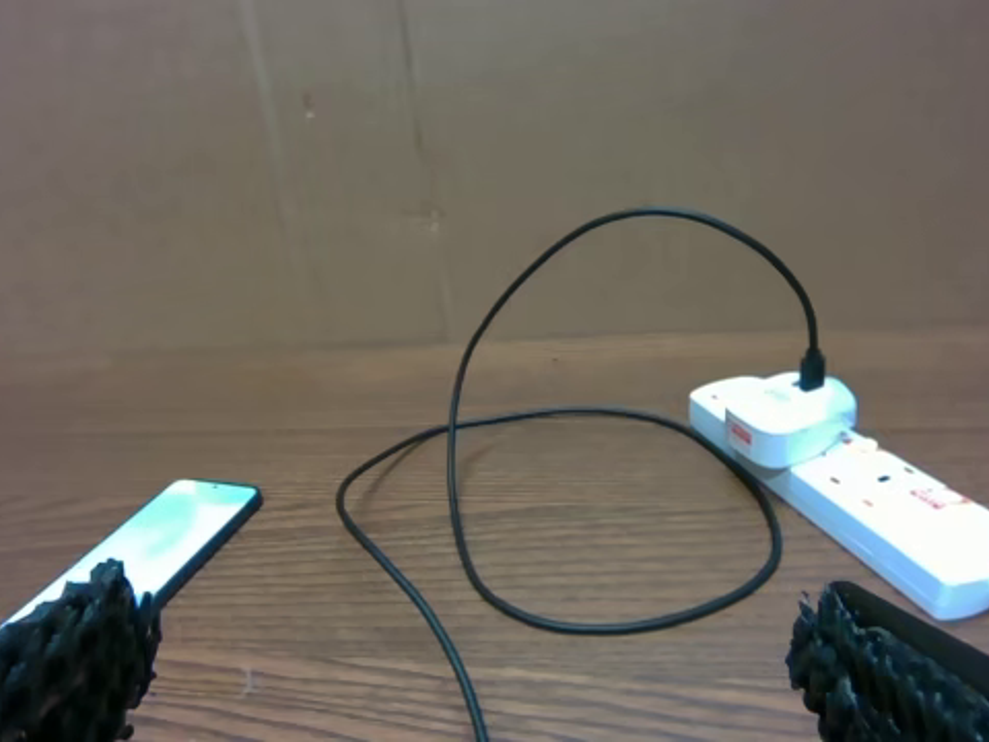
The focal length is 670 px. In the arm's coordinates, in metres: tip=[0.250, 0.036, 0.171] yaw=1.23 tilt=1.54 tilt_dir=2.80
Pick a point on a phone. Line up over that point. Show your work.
Phone: at (174, 534)
Going straight down, the gripper lands: below the image
Gap right in the image ≈ -0.216 m
Gap up in the image ≈ 0.249 m
Image right, in the arm's axes = (cos(yaw), sin(yaw)) = (cos(1.23), sin(1.23)) = (0.334, 0.942)
Image up, in the arm's axes = (-sin(yaw), cos(yaw)) = (-0.942, 0.334)
Move = gap right × image right + gap up × image up = -0.216 × (0.334, 0.942) + 0.249 × (-0.942, 0.334) = (-0.307, -0.120) m
Target = tip + move = (0.250, 0.036) + (-0.307, -0.120) = (-0.057, -0.084) m
Distance to move = √((-0.307)² + (-0.120)²) = 0.330 m
Lined up before the move (within 0.02 m)? 0.330 ≥ 0.02, so no
